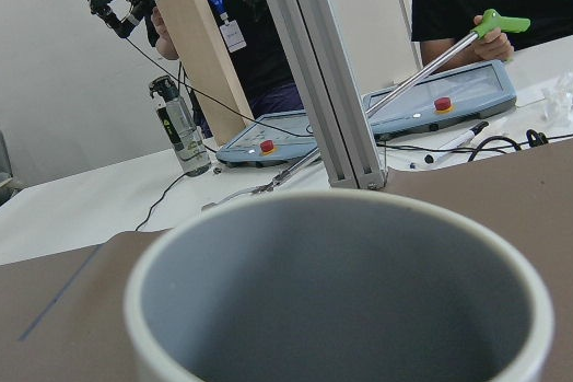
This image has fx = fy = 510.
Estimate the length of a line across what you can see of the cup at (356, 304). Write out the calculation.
Real size ≈ 9.5 cm
Edges: (125, 304), (550, 304)
Size in pixels = 550 − 125 = 425 px
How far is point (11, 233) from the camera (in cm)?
127.1
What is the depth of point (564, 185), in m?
0.49
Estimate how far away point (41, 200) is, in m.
1.46
